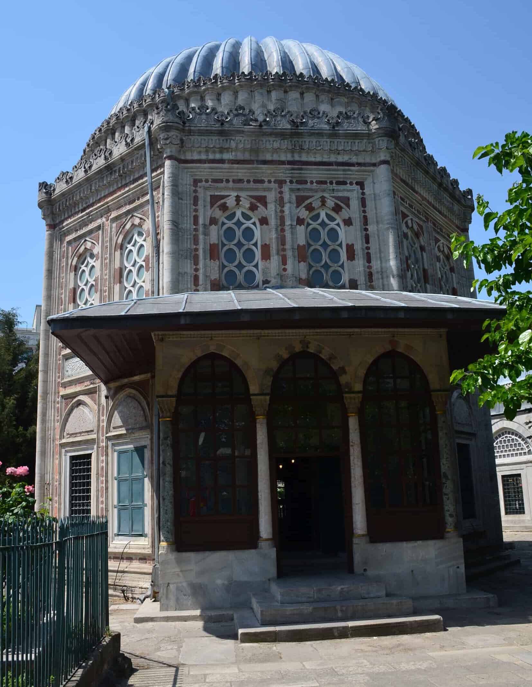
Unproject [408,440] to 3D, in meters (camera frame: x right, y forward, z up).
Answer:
(2.18, 9.88, -1.48)

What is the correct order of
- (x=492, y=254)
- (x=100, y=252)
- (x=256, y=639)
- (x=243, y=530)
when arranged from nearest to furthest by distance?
(x=492, y=254), (x=256, y=639), (x=243, y=530), (x=100, y=252)

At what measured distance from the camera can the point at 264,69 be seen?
16.0 m

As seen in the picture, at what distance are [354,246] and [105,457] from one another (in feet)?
20.6

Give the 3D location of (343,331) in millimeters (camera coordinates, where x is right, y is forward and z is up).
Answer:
(1188, 9914, 183)

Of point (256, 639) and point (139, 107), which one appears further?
point (139, 107)

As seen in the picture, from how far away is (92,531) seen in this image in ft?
21.1

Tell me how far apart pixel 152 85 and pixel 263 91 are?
3218 millimetres

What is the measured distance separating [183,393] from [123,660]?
13.6 feet

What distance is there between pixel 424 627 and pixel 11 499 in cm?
528

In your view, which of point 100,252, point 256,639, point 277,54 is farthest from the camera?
point 277,54

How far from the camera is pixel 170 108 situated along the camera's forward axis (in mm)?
12211

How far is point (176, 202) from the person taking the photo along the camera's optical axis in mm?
11930

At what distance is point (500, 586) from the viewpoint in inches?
440

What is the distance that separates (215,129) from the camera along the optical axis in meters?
12.2

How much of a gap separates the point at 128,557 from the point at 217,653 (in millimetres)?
5029

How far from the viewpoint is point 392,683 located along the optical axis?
224 inches

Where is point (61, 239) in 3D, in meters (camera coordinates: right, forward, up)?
(-4.67, 14.73, 2.38)

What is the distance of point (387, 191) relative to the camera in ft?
40.9

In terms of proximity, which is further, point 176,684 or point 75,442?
point 75,442

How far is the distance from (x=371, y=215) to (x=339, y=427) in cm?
469

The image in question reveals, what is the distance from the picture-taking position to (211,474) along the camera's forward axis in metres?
9.45

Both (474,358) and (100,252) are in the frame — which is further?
(100,252)
